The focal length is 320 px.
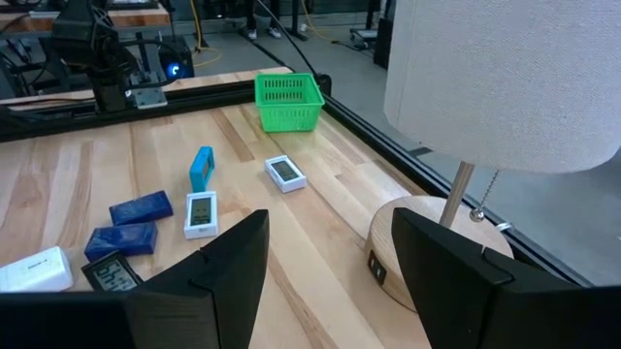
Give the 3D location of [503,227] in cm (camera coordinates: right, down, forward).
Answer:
(21.9, 6.1, 35.1)

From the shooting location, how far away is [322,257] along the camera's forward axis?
33.8 cm

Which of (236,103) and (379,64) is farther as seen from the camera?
(379,64)

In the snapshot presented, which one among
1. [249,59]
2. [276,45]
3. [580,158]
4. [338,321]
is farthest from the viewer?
[276,45]

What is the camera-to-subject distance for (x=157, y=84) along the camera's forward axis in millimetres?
576

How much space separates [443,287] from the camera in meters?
0.07

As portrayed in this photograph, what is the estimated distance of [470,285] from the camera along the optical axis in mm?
65

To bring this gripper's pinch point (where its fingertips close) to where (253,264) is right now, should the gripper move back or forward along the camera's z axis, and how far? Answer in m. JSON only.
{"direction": "back", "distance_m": 0.025}

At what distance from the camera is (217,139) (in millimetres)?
527

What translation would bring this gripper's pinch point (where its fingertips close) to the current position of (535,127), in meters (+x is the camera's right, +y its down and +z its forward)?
(0.108, -0.042, 0.054)

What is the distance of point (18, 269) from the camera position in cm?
27.6

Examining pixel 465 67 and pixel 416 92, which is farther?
pixel 416 92

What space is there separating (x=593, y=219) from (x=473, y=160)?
209.3 centimetres

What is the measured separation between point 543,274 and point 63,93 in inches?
31.25

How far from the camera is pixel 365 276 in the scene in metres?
0.32

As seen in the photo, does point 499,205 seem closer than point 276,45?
Yes

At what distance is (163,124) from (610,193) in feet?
8.10

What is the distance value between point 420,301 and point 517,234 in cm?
33.6

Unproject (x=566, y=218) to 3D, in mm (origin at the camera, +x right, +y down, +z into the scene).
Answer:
(1391, 247, 1678)

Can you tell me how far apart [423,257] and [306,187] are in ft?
1.15

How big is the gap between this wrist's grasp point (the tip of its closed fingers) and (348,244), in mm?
254

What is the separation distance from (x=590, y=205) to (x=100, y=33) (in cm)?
235.8

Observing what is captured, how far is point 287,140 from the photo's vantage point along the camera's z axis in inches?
21.02

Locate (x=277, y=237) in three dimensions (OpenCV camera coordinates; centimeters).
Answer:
(-3.5, 7.3, 35.8)

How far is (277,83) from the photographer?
2.061 feet

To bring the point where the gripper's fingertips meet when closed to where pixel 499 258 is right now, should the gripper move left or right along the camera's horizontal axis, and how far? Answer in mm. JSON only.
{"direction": "right", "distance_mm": 31}

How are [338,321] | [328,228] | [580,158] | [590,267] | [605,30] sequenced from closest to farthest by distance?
[605,30] → [580,158] → [338,321] → [328,228] → [590,267]
